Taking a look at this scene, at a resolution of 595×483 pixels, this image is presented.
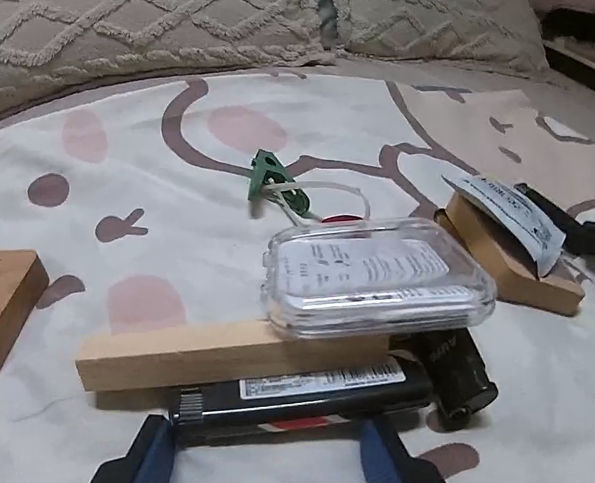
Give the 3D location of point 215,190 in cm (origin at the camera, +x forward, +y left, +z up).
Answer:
(21.3, 4.3, 2.8)

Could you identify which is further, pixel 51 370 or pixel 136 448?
pixel 51 370

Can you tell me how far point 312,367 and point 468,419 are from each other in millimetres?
57

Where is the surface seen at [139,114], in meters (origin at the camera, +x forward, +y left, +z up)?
(0.238, 0.097, 0.085)

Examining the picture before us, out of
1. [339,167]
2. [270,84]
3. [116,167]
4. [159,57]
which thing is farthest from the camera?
[159,57]

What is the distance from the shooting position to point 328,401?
0.108 metres

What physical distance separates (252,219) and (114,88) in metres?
0.394

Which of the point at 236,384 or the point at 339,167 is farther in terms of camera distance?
the point at 339,167

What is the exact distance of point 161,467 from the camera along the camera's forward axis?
3.51 inches

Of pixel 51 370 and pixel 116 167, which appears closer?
pixel 51 370

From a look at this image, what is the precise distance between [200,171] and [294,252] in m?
0.101

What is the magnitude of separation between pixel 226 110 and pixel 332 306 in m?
0.182

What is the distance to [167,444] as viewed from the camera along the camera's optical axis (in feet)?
0.317

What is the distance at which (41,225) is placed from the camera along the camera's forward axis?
0.184m

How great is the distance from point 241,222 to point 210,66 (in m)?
0.440

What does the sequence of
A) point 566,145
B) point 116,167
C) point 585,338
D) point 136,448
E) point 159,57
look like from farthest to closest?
point 159,57 → point 566,145 → point 116,167 → point 585,338 → point 136,448

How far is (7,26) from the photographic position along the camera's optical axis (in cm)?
36.3

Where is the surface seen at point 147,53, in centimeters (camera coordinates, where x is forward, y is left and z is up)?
(48.8, 19.4, 26.6)

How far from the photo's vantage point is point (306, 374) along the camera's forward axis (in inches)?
4.62

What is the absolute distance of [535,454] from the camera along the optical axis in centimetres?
10.5

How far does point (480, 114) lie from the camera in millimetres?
368

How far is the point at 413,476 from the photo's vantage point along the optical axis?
0.079 m

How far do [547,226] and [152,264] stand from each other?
201mm
